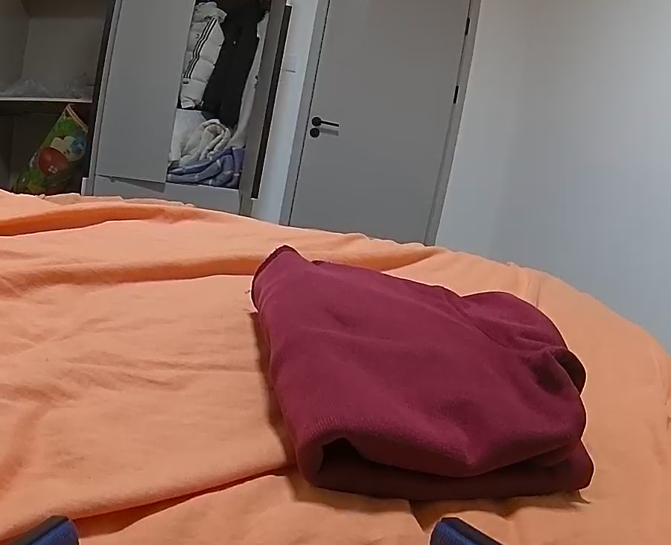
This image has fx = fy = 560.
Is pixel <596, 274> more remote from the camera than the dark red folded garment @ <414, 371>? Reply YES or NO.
YES
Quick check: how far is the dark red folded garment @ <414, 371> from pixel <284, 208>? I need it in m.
2.69 m
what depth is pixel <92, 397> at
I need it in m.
0.27 m
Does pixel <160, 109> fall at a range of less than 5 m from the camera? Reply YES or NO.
YES
